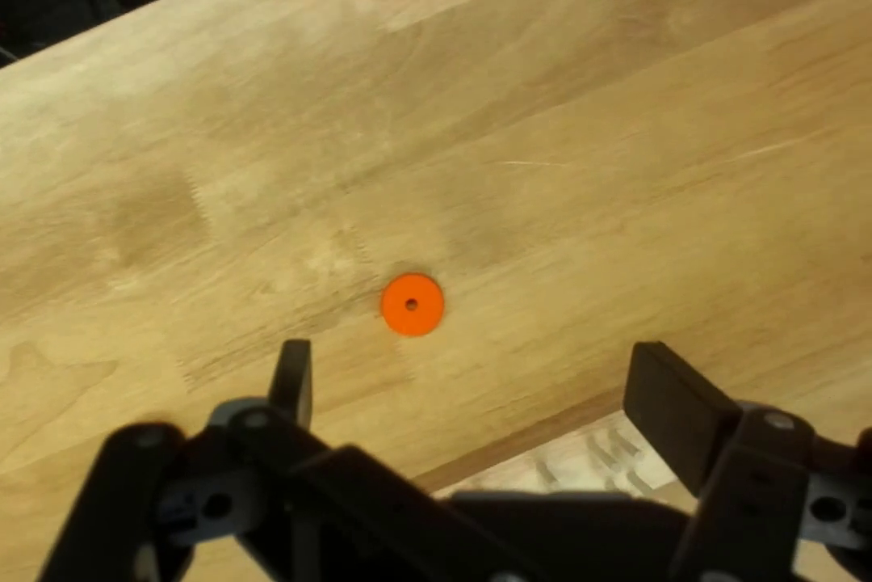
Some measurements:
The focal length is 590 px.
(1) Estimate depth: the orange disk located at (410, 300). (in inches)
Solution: About 14in.
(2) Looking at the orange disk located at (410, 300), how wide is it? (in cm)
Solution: Roughly 4cm.
